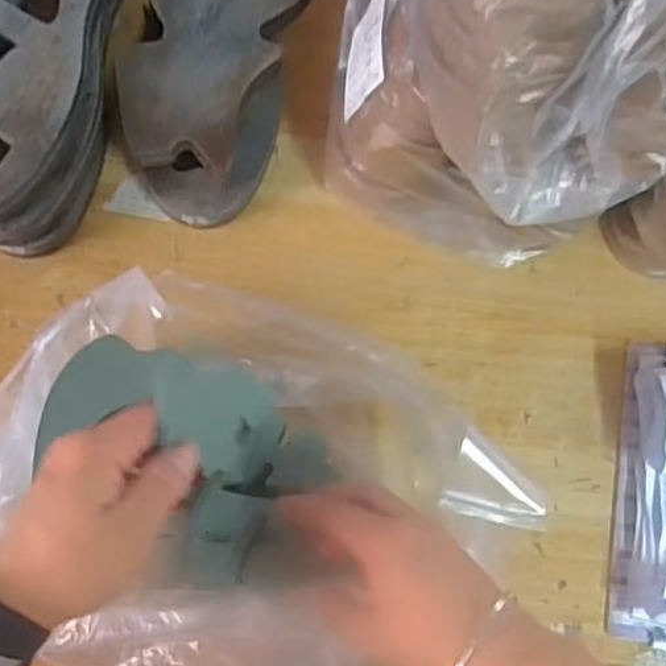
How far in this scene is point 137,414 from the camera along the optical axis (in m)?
0.30

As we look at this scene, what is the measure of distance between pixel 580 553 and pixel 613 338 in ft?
0.53

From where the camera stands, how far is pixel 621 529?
1.744 ft

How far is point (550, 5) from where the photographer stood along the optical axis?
0.39 meters

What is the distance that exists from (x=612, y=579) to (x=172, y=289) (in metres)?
0.37

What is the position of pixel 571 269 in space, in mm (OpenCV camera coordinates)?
(175, -39, 595)

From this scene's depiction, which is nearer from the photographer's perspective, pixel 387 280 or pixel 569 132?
pixel 569 132

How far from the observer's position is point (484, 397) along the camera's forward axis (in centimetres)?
55.9

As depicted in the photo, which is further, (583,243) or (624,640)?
(583,243)

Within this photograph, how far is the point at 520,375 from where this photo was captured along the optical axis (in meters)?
0.57

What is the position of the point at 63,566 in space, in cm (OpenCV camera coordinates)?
(-10.3, 8.9, 26.1)

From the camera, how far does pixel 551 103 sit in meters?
0.44

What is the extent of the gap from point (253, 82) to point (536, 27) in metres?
0.23

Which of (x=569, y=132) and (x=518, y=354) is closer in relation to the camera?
(x=569, y=132)

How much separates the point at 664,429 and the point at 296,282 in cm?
27.4

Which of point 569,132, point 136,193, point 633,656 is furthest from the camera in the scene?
point 136,193

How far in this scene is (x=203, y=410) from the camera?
0.44 metres

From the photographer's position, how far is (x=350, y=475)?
51.4cm

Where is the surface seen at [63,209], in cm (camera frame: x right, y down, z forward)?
(-19.0, -8.2, 53.2)

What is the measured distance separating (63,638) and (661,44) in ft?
1.45

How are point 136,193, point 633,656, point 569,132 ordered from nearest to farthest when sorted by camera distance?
point 569,132 < point 633,656 < point 136,193

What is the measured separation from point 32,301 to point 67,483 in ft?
1.00

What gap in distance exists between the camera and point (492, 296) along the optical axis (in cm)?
58.7
